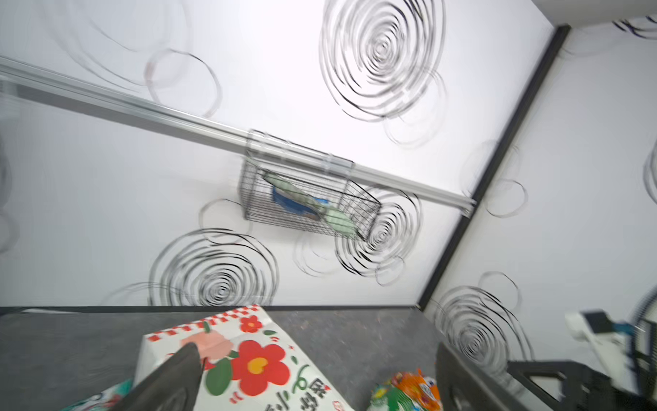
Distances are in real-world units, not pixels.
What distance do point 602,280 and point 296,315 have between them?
75.4 cm

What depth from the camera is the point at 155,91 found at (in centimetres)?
44.3

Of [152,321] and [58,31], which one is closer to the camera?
[58,31]

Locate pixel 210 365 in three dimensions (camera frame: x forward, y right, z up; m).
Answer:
(0.341, -0.173, -0.219)

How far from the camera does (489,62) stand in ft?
2.296

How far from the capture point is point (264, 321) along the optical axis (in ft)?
1.529

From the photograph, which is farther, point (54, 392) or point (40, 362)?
point (40, 362)

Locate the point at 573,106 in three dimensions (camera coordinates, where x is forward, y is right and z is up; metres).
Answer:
(0.704, 0.671, 0.252)

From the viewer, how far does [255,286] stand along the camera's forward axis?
2.225 feet

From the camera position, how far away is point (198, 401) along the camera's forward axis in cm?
28.8

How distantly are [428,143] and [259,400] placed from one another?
2.279ft

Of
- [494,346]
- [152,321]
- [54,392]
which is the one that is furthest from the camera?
[494,346]

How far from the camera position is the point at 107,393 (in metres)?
0.333

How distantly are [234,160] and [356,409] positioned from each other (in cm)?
56.5

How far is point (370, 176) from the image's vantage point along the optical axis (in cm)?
65.7

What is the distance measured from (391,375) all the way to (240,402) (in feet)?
1.431

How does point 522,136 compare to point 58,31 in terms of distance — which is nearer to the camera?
point 58,31

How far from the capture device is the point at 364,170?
63.7 cm

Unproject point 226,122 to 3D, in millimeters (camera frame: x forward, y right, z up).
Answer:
(505, -215, 162)

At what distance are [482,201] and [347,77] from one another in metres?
0.636

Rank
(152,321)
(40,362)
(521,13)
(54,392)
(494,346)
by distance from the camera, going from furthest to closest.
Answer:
(494,346), (521,13), (152,321), (40,362), (54,392)

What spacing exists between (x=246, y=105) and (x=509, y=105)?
0.787 metres

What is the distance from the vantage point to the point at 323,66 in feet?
1.771
